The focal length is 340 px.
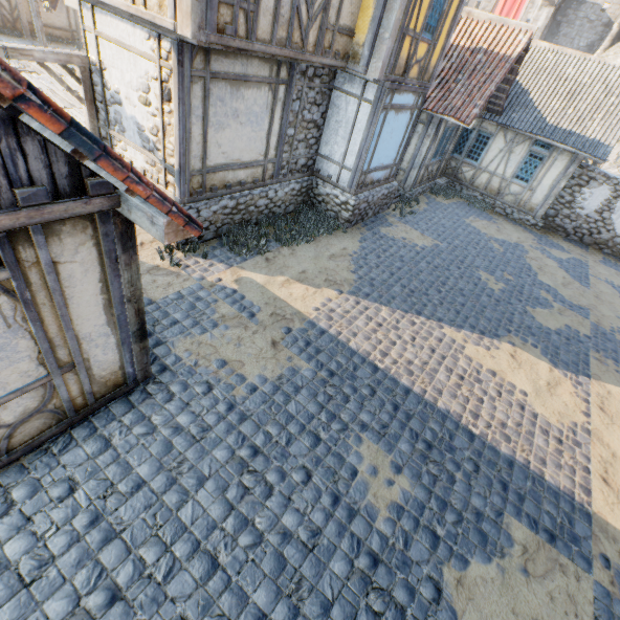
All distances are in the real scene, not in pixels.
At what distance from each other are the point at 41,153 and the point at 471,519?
6288 mm

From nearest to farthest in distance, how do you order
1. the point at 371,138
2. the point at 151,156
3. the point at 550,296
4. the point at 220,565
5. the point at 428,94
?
1. the point at 220,565
2. the point at 151,156
3. the point at 371,138
4. the point at 550,296
5. the point at 428,94

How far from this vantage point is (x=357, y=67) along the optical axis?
26.7 ft

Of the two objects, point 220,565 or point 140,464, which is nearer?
point 220,565

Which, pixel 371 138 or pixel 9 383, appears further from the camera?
pixel 371 138

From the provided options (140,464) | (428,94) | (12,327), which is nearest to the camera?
(12,327)

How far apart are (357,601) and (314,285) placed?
5.81m

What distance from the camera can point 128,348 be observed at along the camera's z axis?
450 cm

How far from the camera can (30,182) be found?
98.0 inches

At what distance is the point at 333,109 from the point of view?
9.59 meters

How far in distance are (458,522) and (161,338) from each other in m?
5.38

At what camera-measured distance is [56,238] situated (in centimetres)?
308

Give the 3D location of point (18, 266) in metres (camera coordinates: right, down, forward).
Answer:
(-2.48, -0.37, 2.93)

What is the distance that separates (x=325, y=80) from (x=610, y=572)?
37.2 feet

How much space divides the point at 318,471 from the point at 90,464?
9.48 feet

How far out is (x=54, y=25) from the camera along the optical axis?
20185mm

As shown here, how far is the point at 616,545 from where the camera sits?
488 centimetres

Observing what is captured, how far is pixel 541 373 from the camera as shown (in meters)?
7.55

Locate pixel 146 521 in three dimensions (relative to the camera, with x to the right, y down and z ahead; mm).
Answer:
(-1864, 2407, 3871)

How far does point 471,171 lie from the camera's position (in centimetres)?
1634

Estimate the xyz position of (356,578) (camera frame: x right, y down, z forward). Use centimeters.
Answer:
(55, 313, 389)

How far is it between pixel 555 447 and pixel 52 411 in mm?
7936

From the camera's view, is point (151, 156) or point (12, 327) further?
point (151, 156)
